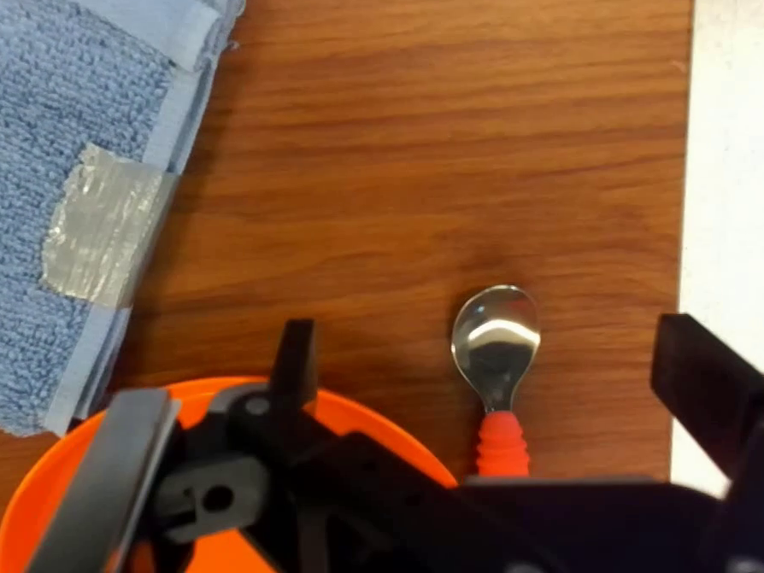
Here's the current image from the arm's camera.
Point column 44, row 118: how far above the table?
0.8 inches.
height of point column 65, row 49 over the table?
0.9 inches.
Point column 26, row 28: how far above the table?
0.8 inches.
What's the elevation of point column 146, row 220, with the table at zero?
0.7 inches.
